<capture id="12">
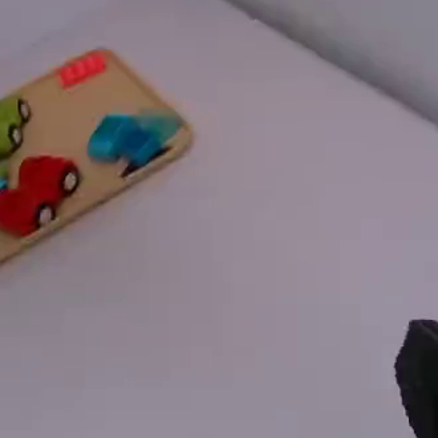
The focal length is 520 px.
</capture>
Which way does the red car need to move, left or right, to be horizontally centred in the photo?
Right.
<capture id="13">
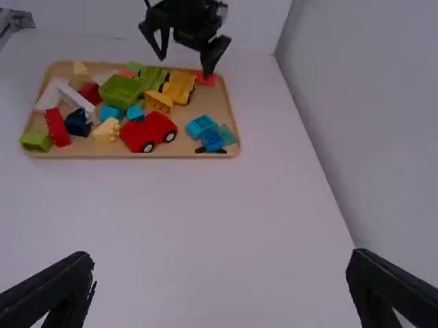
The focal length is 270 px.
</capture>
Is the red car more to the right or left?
Left.
